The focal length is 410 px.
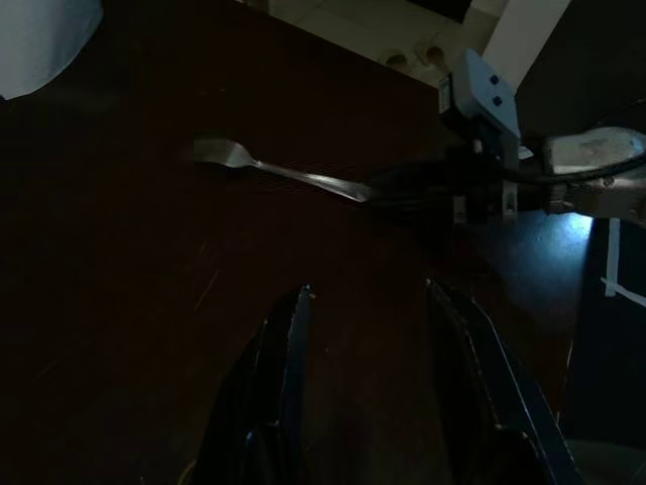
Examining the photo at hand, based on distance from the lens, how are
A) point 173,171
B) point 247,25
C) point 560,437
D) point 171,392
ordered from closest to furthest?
point 560,437 < point 171,392 < point 173,171 < point 247,25

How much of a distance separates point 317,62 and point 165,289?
0.307 meters

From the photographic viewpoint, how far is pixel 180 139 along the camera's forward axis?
0.348 meters

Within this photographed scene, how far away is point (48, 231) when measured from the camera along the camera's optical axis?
10.84 inches

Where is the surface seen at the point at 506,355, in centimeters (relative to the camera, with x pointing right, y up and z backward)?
(3.3, -2.1, -7.7)

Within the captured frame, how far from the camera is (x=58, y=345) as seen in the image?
23.2 cm

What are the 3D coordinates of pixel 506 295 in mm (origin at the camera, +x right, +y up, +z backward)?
(131, -38, -304)

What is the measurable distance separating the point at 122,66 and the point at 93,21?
61 millimetres

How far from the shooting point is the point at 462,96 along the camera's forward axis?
243 mm

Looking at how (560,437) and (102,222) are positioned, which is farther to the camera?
(102,222)

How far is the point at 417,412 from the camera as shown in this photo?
0.783ft

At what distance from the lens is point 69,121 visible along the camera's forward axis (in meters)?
0.342

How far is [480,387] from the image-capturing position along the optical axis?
73mm

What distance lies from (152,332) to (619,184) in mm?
303

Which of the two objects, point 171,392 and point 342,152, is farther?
point 342,152

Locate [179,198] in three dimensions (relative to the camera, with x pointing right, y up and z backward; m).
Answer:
(-0.110, 0.034, -0.310)

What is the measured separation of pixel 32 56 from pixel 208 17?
7.80 inches

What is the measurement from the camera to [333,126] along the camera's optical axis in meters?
0.387

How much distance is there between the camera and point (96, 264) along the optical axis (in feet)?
0.871

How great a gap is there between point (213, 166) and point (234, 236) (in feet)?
0.245

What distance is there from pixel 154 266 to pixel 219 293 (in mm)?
47

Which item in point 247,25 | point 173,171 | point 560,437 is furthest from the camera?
point 247,25

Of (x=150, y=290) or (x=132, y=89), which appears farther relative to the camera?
(x=132, y=89)
